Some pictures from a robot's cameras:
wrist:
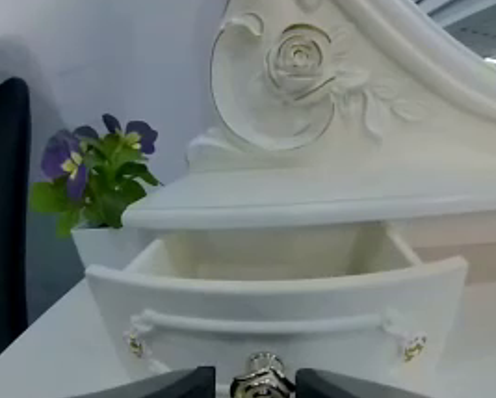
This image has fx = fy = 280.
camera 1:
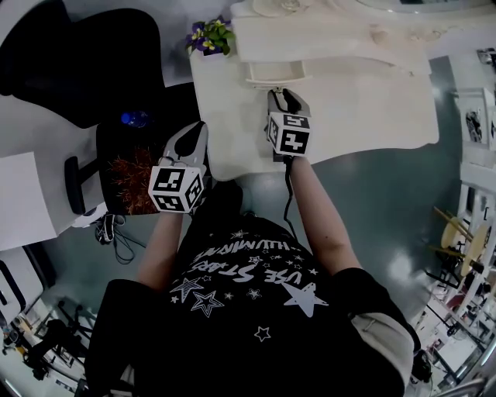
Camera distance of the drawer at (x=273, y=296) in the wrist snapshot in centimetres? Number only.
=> 8.4
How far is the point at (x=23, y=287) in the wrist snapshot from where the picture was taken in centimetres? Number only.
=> 28.3
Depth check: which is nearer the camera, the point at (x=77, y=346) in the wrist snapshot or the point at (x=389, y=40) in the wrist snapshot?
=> point at (x=77, y=346) in the wrist snapshot
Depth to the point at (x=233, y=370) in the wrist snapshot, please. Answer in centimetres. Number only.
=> 9.1
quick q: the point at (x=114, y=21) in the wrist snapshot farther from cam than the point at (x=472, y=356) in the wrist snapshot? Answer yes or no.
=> Yes.
